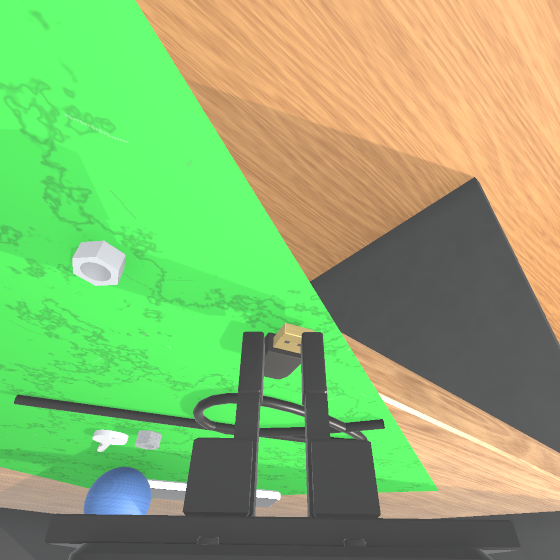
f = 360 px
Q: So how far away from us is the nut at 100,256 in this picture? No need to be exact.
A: 0.10 meters
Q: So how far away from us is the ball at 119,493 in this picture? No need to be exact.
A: 0.32 meters
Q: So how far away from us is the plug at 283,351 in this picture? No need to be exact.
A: 0.14 meters
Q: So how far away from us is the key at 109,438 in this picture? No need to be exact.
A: 0.26 meters
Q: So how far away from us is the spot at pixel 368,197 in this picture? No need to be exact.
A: 0.86 meters
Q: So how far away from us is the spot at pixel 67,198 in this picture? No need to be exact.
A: 0.10 meters
